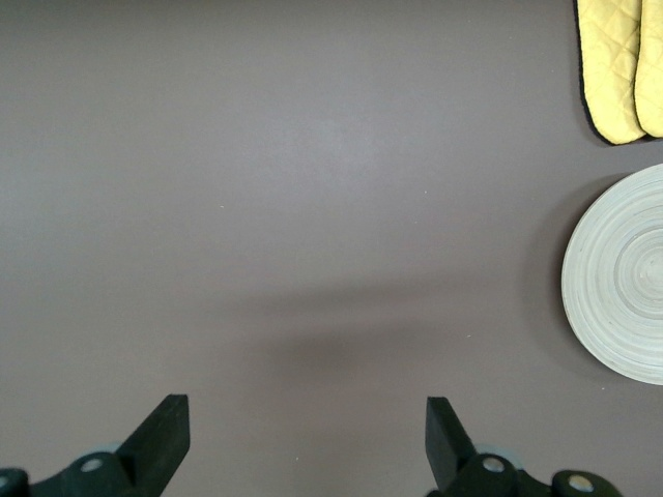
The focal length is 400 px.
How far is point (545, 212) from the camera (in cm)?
54.5
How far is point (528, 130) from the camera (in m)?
0.533
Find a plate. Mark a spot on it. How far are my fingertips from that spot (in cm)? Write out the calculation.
Where the fingertips would meet: at (309, 404), depth ≈ 16.4 cm
Plate: at (613, 259), depth ≈ 53.3 cm
Forward = object depth − fingertip depth = 53.3 − 16.4 = 36.9 cm
Right of the fingertips ≈ 38.4 cm
Down from the fingertips ≈ -5.4 cm
Straight-line distance = √(forward² + right² + down²) = √(36.9² + 38.4² + (-5.4)²) = 53.5 cm
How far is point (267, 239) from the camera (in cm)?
55.4
